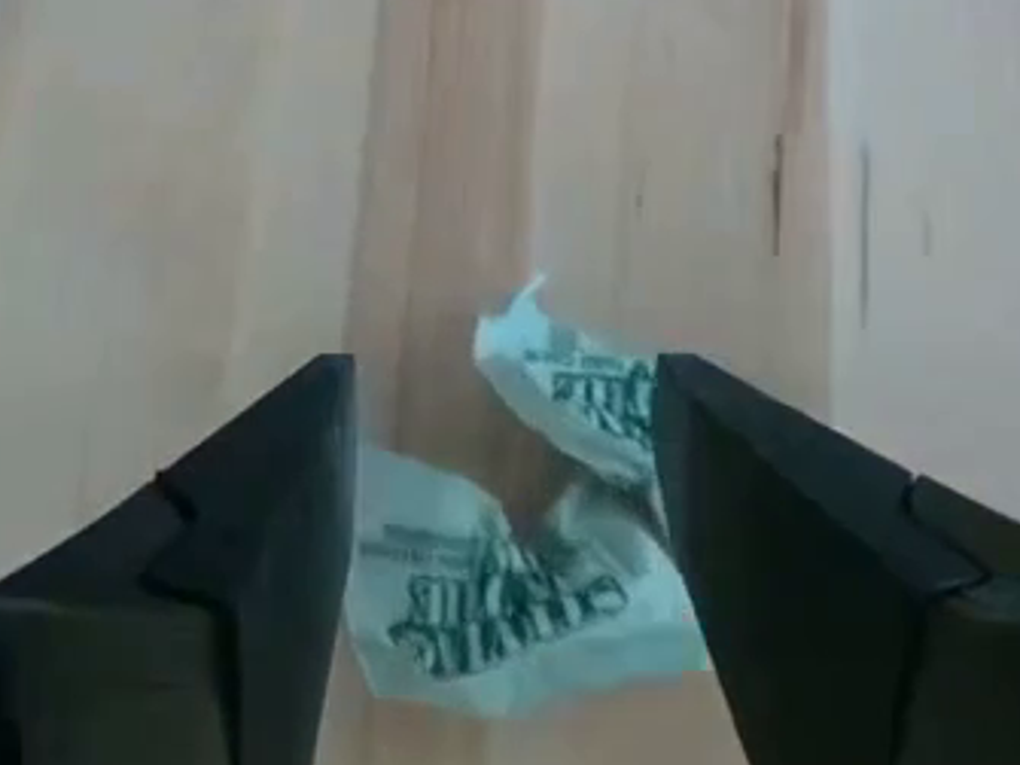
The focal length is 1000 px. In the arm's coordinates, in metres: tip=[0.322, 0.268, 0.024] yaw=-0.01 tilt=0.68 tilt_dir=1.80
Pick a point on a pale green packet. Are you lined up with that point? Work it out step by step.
Pale green packet: at (503, 626)
Spot straight below the gripper: (544, 428)
Offset right in the picture ≈ -0.006 m
Offset up in the picture ≈ -0.025 m
Picture right, in the arm's axes = (cos(yaw), sin(yaw)) = (cos(-0.01), sin(-0.01)) = (1.000, -0.010)
Picture up, in the arm's axes = (-sin(yaw), cos(yaw)) = (0.010, 1.000)
Move = offset right · picture right + offset up · picture up = -0.006 · (1.000, -0.010) + (-0.025) · (0.010, 1.000) = (-0.006, -0.025) m
Target = tip + move = (0.322, 0.268) + (-0.006, -0.025) = (0.316, 0.243) m
Distance to move = √((-0.006)² + (-0.025)²) = 0.026 m
Lined up (within 0.02 m)? 0.026 ≥ 0.02, so no
